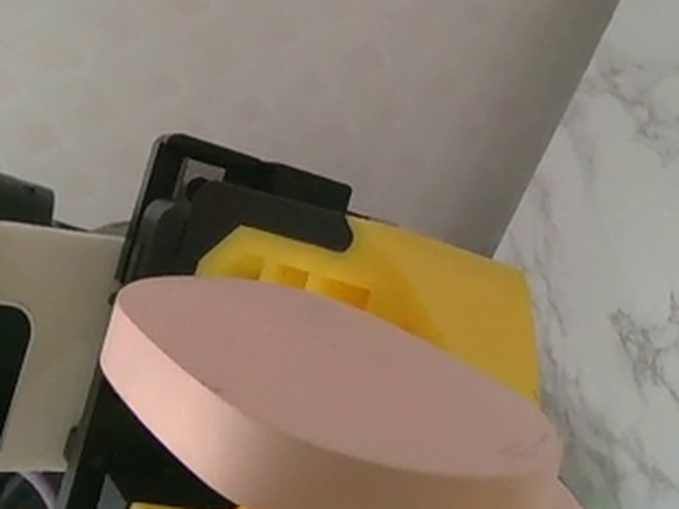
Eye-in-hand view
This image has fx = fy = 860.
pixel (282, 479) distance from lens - 73 mm
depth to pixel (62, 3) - 606 mm
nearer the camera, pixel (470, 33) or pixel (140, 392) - Pixel (140, 392)
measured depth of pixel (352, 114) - 707 mm
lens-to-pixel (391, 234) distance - 129 mm
